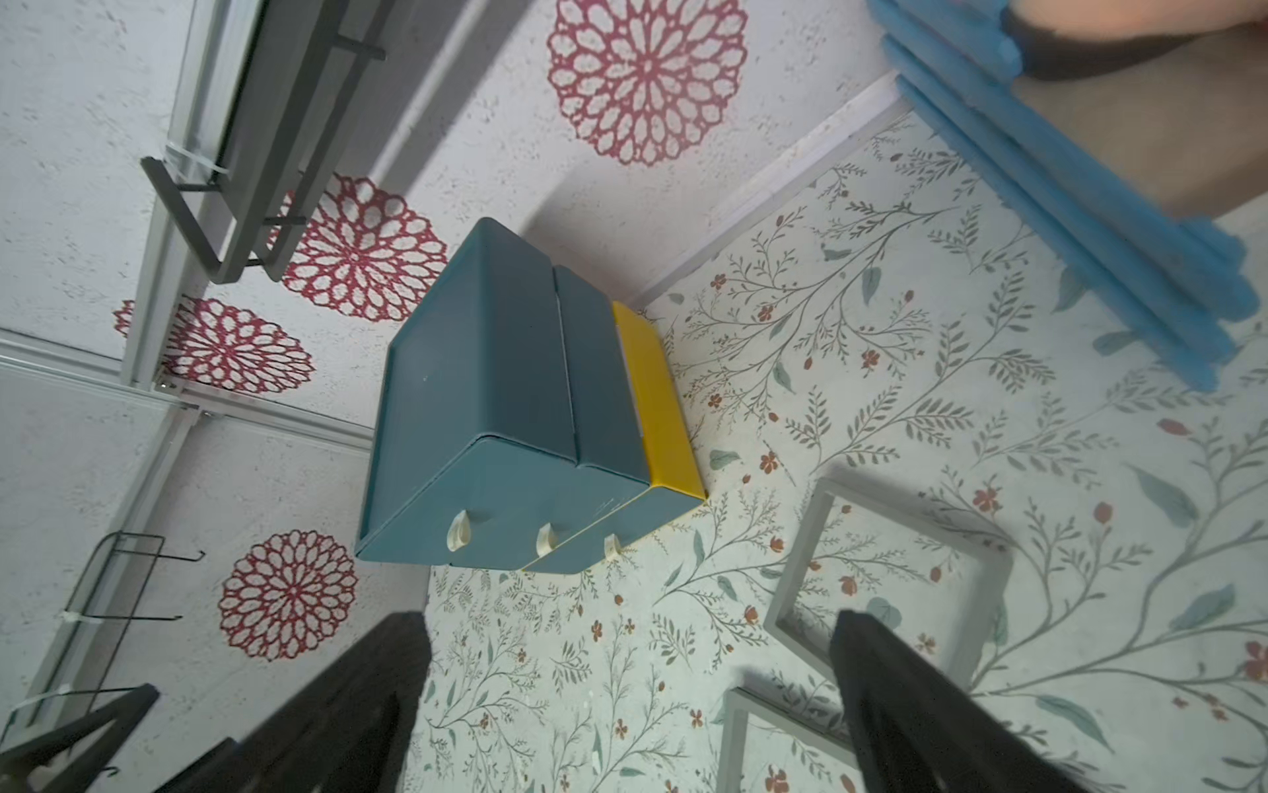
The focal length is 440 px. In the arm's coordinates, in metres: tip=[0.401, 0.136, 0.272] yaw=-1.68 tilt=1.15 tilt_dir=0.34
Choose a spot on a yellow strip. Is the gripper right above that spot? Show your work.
Yellow strip: pixel (666, 444)
Going straight down, the gripper lands at: (944, 650)
Offset right in the image ≈ -0.158 m
Offset up in the image ≈ 0.147 m
Image right, in the arm's axes = (cos(yaw), sin(yaw)) = (cos(-1.68), sin(-1.68)) = (-0.109, -0.994)
Image up, in the arm's axes = (-sin(yaw), cos(yaw)) = (0.994, -0.109)
Move = offset right * image right + offset up * image up = -0.158 * (-0.109, -0.994) + 0.147 * (0.994, -0.109) = (0.163, 0.141) m
New position = tip + move = (0.401, 0.136) + (0.163, 0.141) = (0.564, 0.277) m
Distance to move = sqrt(0.163^2 + 0.141^2) = 0.216 m
Lined up (within 0.02 m)? 0.216 >= 0.02, so no
